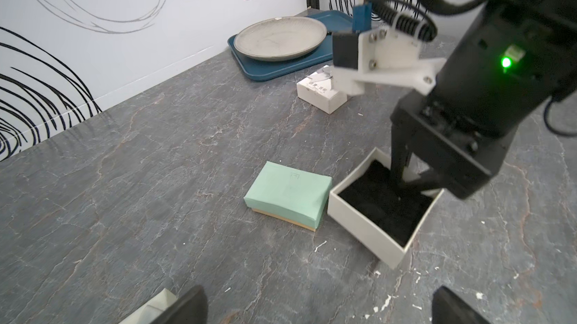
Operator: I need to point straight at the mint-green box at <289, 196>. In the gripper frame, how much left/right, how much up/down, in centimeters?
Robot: left: 3.2 cm, down: 5.0 cm
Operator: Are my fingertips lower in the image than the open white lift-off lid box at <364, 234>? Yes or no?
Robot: yes
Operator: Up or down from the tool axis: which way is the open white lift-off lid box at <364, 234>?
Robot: down
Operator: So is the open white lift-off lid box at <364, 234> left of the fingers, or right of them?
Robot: right
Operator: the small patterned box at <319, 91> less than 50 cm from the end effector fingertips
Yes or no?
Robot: yes
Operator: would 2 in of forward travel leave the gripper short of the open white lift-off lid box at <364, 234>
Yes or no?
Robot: yes
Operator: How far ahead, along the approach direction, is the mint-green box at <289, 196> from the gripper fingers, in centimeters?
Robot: roughly 13.5 cm
